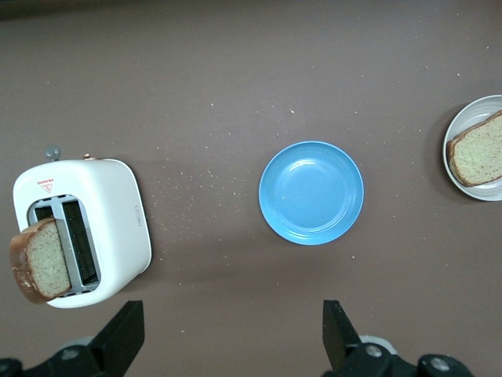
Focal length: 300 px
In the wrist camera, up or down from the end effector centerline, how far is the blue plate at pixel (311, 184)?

Nudge it 4.0 centimeters up.

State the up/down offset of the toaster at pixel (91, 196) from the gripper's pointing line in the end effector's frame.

About 3.1 centimeters up.

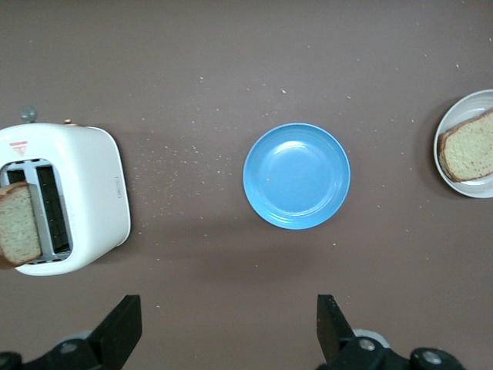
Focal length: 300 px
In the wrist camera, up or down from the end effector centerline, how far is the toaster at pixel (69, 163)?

Nudge it 7.4 centimeters up.

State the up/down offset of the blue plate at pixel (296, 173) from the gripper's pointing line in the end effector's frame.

About 5.6 centimeters up.

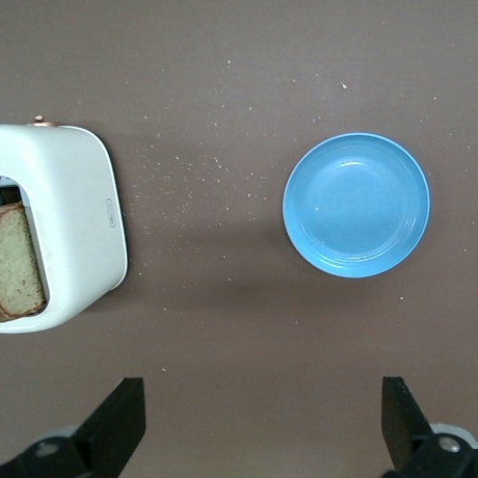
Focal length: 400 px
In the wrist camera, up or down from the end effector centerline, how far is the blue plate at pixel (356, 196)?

Nudge it 7.8 centimeters up.

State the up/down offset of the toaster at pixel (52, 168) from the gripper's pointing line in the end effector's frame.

About 10.7 centimeters up.

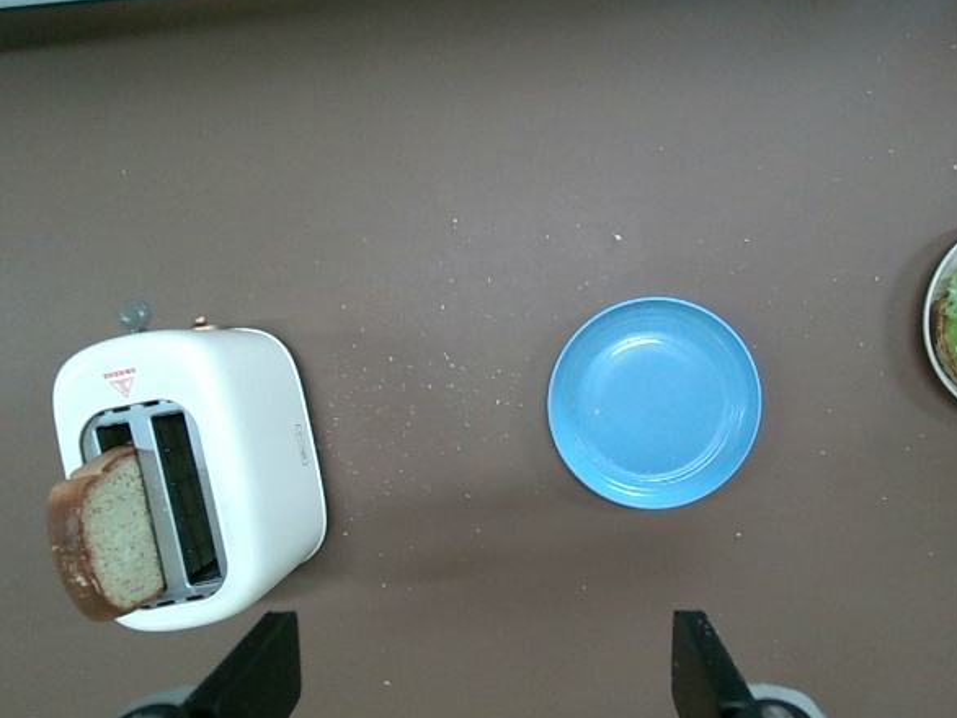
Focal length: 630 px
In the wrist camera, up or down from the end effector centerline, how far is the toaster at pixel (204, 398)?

Nudge it 2.7 centimeters up.

